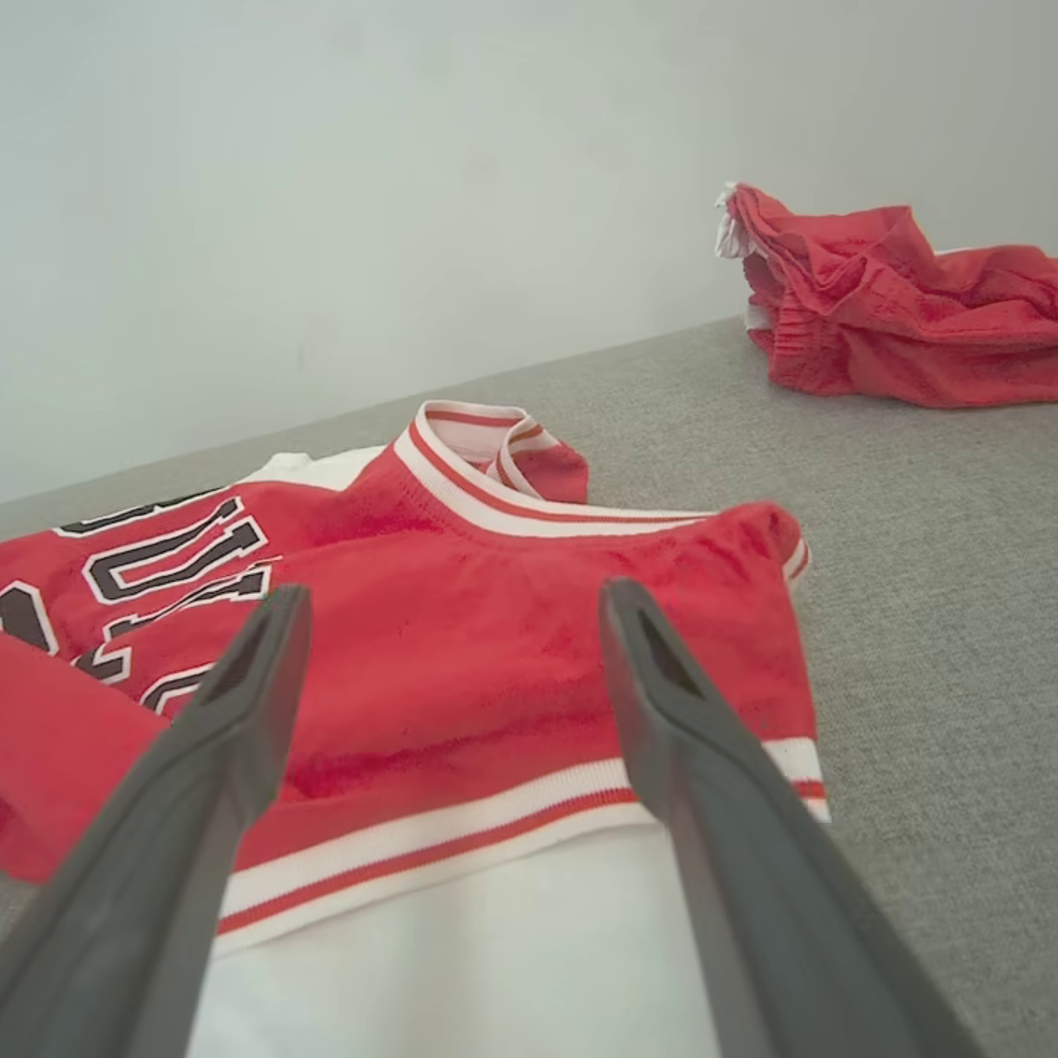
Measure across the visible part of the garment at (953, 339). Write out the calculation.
True span ≈ 5.9 cm
Edge pixels: (944, 407), (966, 249)
Span in pixels = √((966 - 944)² + (407 - 249)²) = 160 px
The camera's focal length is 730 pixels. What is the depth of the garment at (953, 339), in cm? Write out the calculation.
Depth = focal length × true span / span in pixels = 730 × 5.9 / 160 = 26.9 cm
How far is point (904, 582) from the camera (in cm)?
20.9
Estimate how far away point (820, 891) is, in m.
0.062
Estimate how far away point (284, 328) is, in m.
0.582
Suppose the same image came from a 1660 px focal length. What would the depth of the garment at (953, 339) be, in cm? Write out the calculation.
Depth = focal length × true span / span in pixels = 1660 × 5.9 / 160 = 61.2 cm
